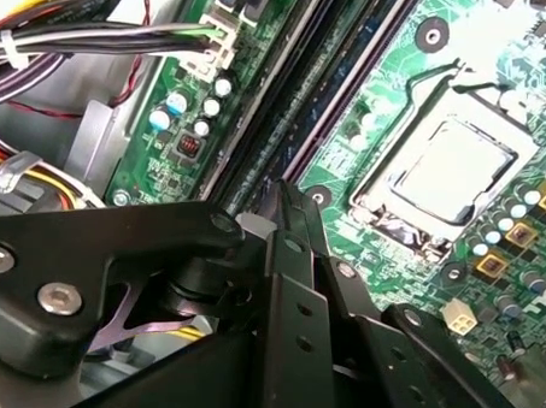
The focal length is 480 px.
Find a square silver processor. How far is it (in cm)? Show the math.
Pixel: (453, 171)
Edge pixels: (424, 210), (483, 134)
Apparent size = sqrt((483 - 424)^2 + (210 - 134)^2) = 96 px
Physical size: about 3.7 cm
Depth = focal length * physical size / apparent size = 480 * 3.7 / 96 = 18.5 cm
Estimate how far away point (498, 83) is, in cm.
17.6
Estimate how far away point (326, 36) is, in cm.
16.7
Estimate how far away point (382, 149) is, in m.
0.19
